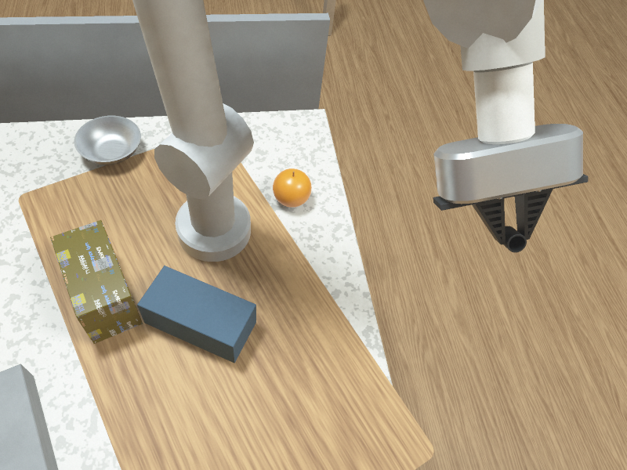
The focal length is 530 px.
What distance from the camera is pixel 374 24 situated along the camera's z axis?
8.452 ft

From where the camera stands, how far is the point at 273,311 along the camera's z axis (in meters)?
0.74

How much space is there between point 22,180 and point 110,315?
12.90 inches

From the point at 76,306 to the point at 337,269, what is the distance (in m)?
0.36

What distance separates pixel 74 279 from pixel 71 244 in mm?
54

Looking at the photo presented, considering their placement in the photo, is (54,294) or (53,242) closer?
(53,242)

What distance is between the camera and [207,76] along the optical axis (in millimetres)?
551

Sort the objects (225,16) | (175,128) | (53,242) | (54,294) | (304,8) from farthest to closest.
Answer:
1. (304,8)
2. (225,16)
3. (54,294)
4. (53,242)
5. (175,128)

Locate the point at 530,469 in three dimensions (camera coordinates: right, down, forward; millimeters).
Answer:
(609, 657, 1473)

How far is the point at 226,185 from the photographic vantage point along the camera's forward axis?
688 millimetres

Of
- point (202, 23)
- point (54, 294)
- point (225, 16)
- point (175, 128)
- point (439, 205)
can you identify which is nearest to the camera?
point (439, 205)

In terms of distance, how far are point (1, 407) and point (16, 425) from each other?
2.9 cm

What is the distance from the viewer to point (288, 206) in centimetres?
83.3

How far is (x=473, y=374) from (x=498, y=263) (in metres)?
0.43

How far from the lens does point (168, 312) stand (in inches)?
26.33

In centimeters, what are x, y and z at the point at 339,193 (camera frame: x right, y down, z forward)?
(4.4, -7.0, 87.7)

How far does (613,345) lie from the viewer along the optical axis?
5.625 ft

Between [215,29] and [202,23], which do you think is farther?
[215,29]

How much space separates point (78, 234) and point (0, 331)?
0.17 m

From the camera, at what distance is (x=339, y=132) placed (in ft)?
7.03

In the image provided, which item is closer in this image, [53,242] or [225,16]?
[53,242]

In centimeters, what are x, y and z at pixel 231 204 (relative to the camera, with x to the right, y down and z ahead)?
(-11.4, -4.3, 73.4)

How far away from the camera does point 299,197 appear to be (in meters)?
0.81
